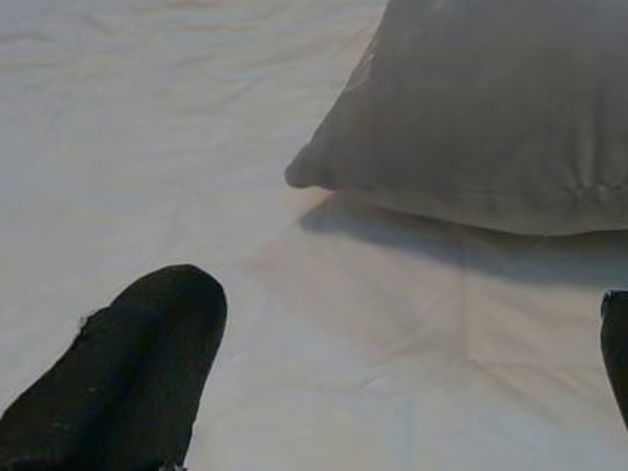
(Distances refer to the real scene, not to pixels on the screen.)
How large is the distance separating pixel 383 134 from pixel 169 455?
262 mm

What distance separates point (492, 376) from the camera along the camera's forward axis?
0.966ft

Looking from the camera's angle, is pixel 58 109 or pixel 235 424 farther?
pixel 58 109

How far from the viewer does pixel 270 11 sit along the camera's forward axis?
0.652m

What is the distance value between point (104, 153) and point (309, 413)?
0.330 m

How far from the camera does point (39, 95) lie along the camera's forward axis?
64.7 cm

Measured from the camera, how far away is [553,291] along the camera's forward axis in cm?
32.0

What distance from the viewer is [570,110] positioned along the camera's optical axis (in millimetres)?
264

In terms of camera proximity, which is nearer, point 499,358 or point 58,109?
point 499,358

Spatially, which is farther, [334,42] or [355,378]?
[334,42]

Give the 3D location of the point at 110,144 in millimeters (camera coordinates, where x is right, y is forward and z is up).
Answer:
(-176, 542, 79)

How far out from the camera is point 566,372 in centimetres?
28.6

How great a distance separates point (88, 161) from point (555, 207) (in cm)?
39.9

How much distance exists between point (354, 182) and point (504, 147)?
9.6 cm

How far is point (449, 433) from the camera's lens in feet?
0.917

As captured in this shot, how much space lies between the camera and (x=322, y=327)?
0.342 meters

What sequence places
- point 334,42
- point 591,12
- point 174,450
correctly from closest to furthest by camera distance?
point 174,450 < point 591,12 < point 334,42

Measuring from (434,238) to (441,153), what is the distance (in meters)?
0.077

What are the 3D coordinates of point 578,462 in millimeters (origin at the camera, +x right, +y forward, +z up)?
(118, 256, -101)

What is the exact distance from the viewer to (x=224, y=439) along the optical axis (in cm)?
30.6

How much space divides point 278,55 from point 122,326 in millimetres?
533

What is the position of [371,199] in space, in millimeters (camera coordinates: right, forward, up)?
(35, 361, 21)

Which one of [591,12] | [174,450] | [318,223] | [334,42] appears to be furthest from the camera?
[334,42]
